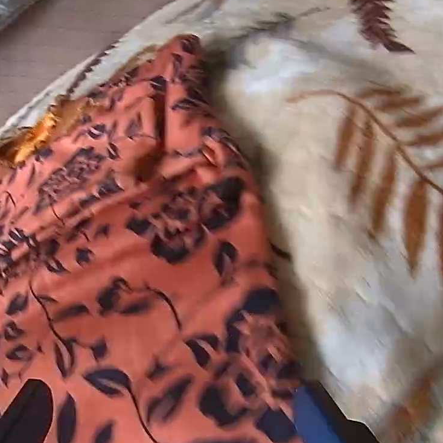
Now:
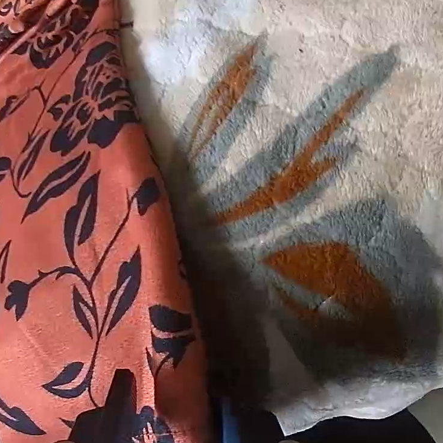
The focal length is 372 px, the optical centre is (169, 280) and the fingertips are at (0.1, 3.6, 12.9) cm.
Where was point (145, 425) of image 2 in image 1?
out of view
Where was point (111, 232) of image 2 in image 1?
out of view
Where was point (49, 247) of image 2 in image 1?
out of view
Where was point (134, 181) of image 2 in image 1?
out of view
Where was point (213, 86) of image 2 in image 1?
[393, 409]
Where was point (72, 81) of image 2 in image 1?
[220, 318]
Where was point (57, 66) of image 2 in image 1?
[190, 275]
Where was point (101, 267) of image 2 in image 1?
out of view
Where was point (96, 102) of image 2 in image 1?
[266, 381]
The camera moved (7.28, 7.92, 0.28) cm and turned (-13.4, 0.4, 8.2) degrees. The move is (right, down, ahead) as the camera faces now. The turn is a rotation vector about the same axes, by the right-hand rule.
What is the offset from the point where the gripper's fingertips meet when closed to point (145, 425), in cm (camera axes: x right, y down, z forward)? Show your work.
In image 1: out of view, so can't triangulate
Depth by eye ≈ 12.1 cm
Right of the camera ≈ -0.9 cm
Down from the camera ≈ 5.0 cm
From the fingertips = (right, down, depth) − fingertips = (-0.9, 5.0, 12.1) − (0.1, 3.6, 12.9) = (-1.0, 1.4, -0.8) cm
Between the fingers? maybe
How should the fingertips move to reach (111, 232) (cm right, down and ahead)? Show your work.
In image 1: out of view, so can't triangulate
Depth by eye ≈ 13.6 cm
Right of the camera = (x − centre x) × depth / focal length = (111 − 169) × 13.6 / 372 = -2.1 cm
Down from the camera = (y − centre y) × depth / focal length = (232 − 280) × 13.6 / 372 = -1.8 cm
From the fingertips = (right, down, depth) − fingertips = (-2.1, -1.8, 13.6) − (0.1, 3.6, 12.9) = (-2.2, -5.4, 0.7) cm
Between the fingers? no
